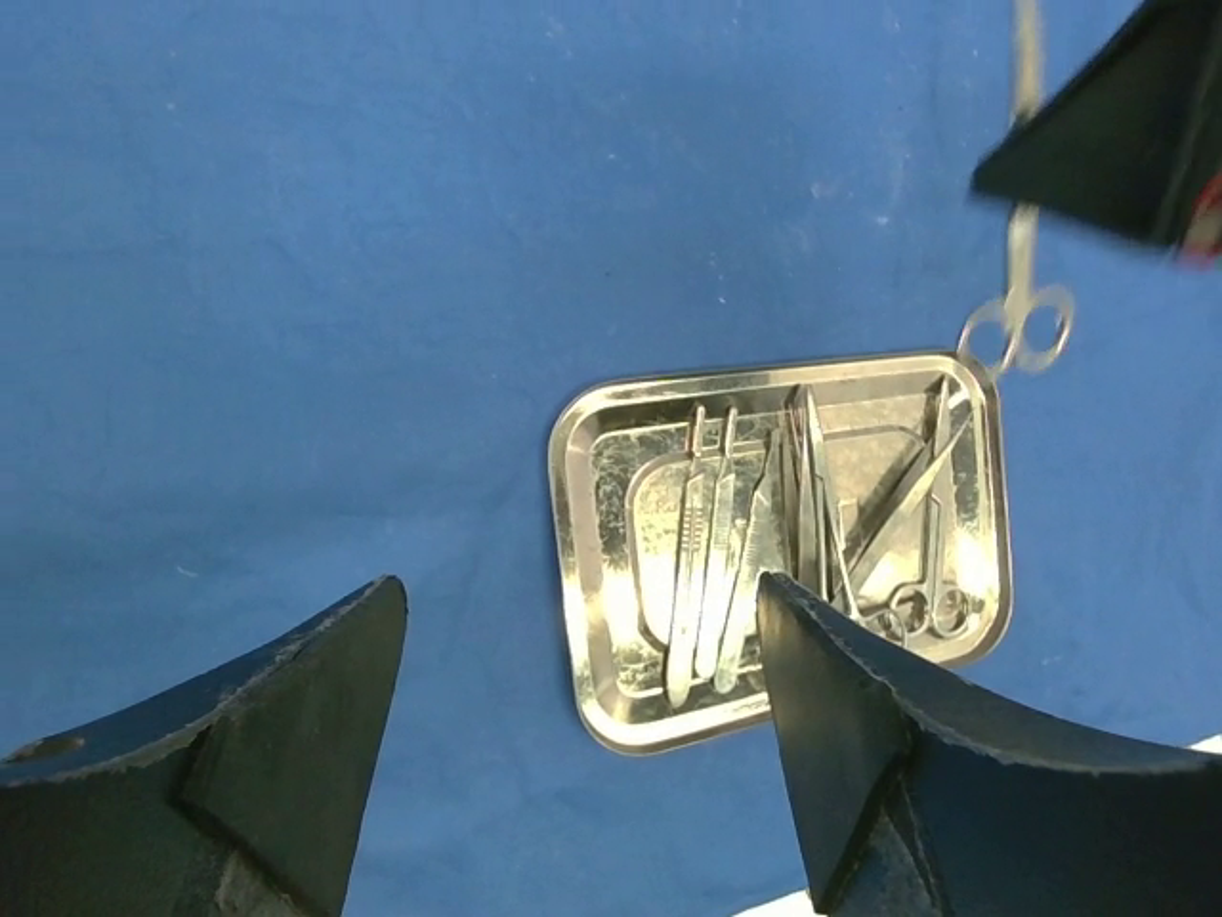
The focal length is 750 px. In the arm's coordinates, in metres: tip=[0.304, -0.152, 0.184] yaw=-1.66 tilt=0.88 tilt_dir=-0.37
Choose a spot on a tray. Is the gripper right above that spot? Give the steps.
Tray: at (653, 558)
Spot straight below the gripper: (466, 521)
Gap right in the picture ≈ 0.084 m
Gap up in the picture ≈ -0.019 m
Picture right, in the arm's axes = (cos(yaw), sin(yaw)) = (cos(-1.66), sin(-1.66)) = (-0.089, -0.996)
Picture up, in the arm's axes = (-sin(yaw), cos(yaw)) = (0.996, -0.089)
Move = gap right * picture right + gap up * picture up = 0.084 * (-0.089, -0.996) + (-0.019) * (0.996, -0.089) = (-0.026, -0.082) m
New position = tip + move = (0.304, -0.152) + (-0.026, -0.082) = (0.278, -0.234) m
Distance to move = sqrt((-0.026)^2 + (-0.082)^2) = 0.086 m
Lined up (within 0.02 m)? 0.086 >= 0.02, so no
